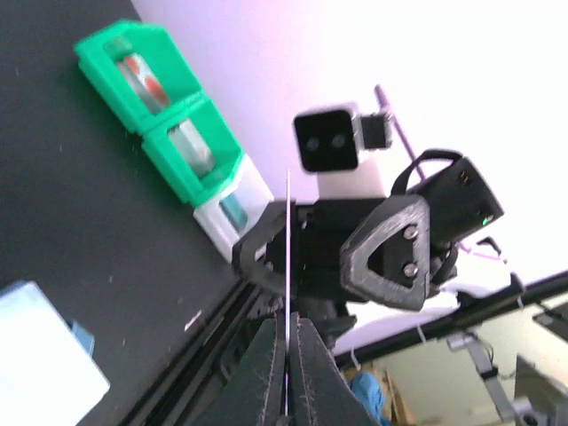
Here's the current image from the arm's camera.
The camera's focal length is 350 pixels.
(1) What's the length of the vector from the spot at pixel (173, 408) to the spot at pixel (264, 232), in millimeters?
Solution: roughly 241 mm
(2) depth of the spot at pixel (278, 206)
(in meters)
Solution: Looks like 0.222 m.
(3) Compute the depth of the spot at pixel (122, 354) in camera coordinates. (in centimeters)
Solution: Its depth is about 30.5 cm.
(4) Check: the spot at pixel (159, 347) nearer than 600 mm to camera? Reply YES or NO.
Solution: YES
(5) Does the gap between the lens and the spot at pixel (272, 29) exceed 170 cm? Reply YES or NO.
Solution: NO
